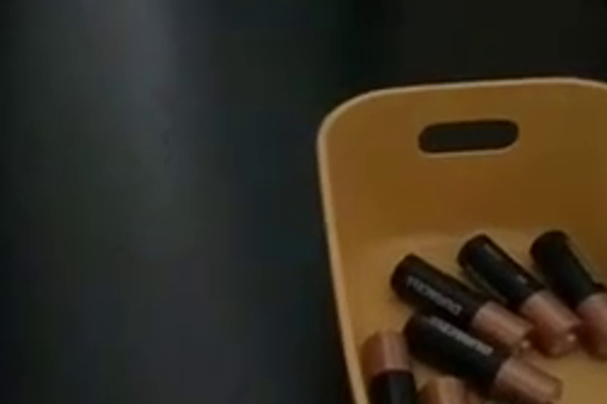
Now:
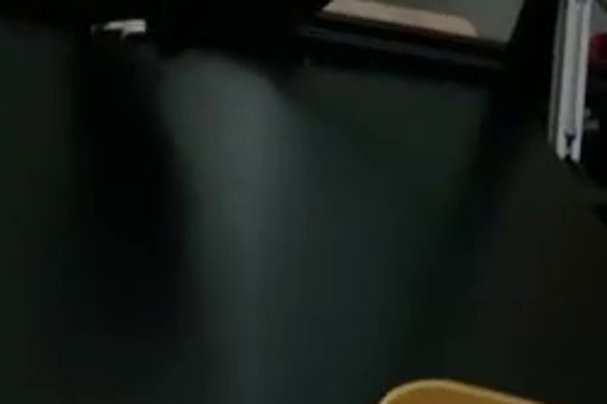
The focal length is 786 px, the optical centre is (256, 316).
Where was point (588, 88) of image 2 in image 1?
out of view
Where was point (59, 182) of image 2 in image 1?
out of view
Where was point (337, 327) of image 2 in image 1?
[262, 107]
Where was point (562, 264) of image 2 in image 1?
out of view
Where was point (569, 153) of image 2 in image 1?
out of view
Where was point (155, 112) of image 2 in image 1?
out of view
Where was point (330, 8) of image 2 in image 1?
out of view
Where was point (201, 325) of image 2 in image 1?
[119, 148]
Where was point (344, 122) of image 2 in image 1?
out of view
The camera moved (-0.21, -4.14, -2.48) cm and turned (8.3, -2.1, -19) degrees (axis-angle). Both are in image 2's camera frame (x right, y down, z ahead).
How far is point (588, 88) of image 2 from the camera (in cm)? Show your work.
Match in image 1: out of view, so can't triangulate
Depth by eye: about 67.8 cm
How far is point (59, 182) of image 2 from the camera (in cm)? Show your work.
Match in image 1: out of view, so can't triangulate
Depth by eye: about 44.9 cm
